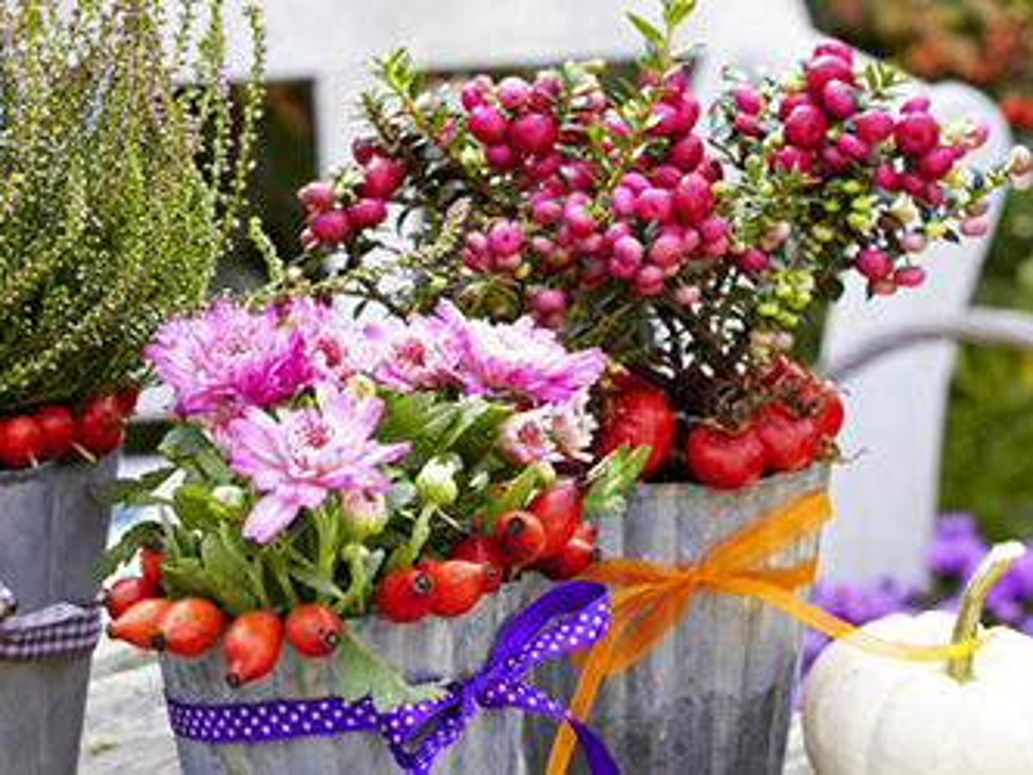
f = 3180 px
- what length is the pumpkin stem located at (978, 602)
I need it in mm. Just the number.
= 47
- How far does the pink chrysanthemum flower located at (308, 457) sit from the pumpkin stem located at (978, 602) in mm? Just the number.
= 261
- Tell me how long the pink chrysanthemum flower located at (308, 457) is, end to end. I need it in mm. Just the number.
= 42
